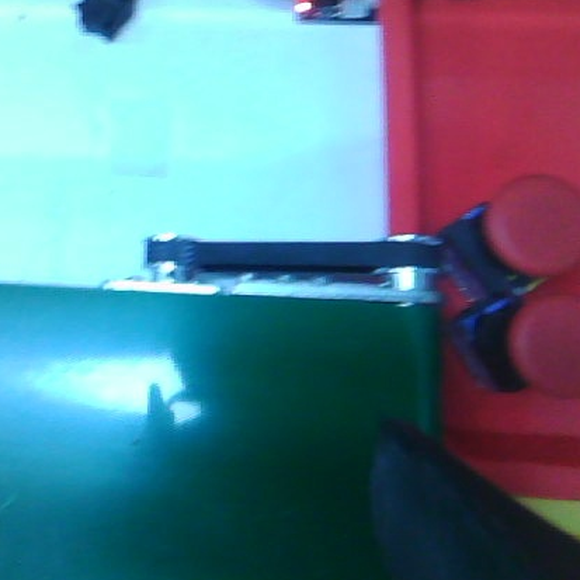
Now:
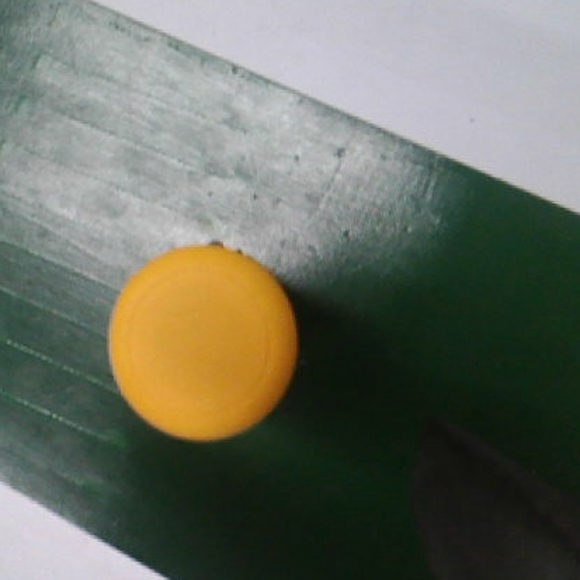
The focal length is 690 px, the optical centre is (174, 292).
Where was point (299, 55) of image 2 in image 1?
out of view
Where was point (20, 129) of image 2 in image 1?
out of view
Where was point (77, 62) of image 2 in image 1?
out of view
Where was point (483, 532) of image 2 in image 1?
on the gripper
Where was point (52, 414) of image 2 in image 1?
out of view
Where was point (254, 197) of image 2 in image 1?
out of view
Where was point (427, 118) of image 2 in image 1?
out of view
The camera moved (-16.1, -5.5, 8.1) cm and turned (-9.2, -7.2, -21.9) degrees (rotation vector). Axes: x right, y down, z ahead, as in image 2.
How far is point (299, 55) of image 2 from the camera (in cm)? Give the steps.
In image 1: out of view, so can't triangulate
Depth by eye: about 27.7 cm
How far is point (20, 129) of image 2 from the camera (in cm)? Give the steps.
In image 1: out of view, so can't triangulate
Depth by eye: about 22.3 cm
